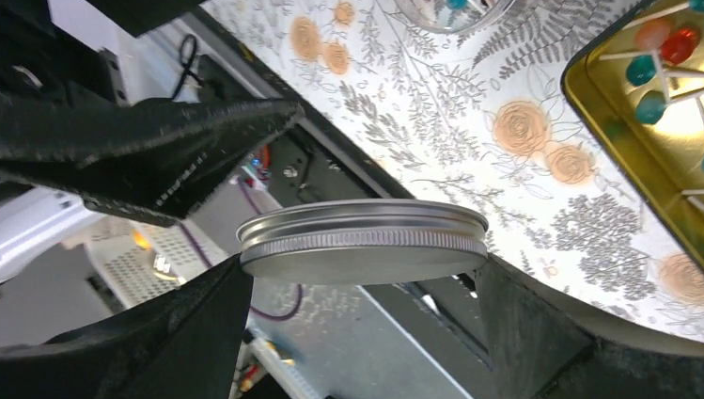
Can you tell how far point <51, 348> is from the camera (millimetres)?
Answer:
Around 64 mm.
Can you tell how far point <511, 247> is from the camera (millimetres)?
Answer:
Around 330 mm.
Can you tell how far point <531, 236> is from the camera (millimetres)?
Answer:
Around 314 mm.
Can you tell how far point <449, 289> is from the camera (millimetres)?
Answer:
Around 397 mm.
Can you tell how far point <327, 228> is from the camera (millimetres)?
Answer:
Around 112 mm.
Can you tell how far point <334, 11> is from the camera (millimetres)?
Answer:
Around 351 mm.
